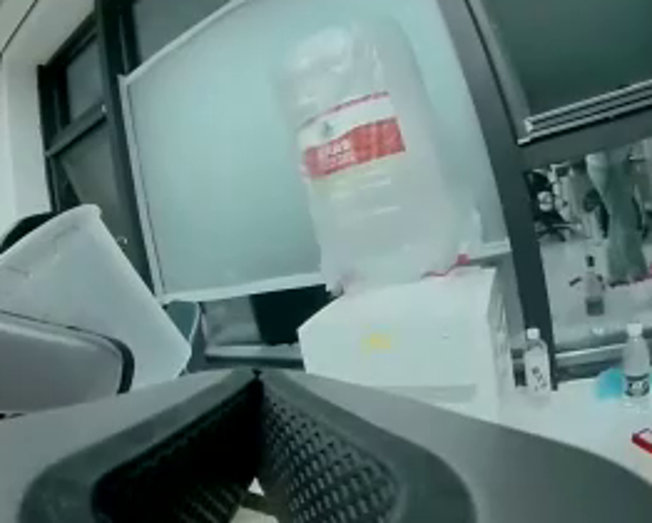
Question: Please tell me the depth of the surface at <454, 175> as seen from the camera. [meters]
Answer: 0.616

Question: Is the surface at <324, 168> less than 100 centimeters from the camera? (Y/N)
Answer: Y

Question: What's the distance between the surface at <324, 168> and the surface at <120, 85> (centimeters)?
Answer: 178.9

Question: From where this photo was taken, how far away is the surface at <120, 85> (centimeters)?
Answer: 173.1

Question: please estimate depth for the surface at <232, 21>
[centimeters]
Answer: 137.2

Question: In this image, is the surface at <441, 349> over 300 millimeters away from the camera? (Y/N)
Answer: Y

